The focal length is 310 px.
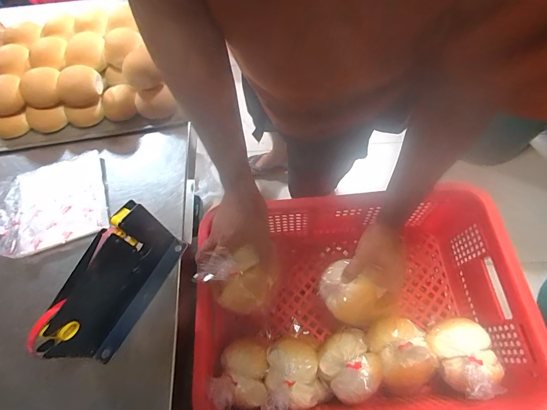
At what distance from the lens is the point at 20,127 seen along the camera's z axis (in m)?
0.68

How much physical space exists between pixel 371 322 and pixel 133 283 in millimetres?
410

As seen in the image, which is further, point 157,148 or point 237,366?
point 157,148

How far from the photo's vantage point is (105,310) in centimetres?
46.1

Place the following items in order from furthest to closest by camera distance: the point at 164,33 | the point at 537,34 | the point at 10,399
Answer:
the point at 10,399, the point at 164,33, the point at 537,34

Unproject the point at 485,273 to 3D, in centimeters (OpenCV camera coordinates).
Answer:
(37.8, 12.2, 55.5)

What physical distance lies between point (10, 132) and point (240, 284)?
2.074 ft

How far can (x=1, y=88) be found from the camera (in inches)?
24.69

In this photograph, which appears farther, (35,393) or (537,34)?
(35,393)

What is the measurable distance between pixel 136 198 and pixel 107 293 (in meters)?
0.19

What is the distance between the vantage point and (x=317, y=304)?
26.77 inches

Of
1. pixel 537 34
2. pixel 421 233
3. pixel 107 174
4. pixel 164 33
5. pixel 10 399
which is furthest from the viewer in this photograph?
pixel 421 233

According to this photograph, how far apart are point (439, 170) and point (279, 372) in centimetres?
38.9

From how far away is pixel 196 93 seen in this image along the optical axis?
0.38m

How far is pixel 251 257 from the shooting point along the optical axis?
1.518 feet

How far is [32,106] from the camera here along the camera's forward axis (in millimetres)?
647

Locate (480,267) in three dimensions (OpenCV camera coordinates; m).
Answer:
(0.377, 0.114, 0.569)

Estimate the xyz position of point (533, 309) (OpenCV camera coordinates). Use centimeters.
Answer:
(38.9, 15.7, 46.6)

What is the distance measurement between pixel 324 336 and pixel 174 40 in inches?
23.15

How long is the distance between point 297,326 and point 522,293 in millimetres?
397

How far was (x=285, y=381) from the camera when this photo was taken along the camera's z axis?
467mm

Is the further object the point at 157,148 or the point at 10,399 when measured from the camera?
the point at 157,148

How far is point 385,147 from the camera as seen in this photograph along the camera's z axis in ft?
2.77
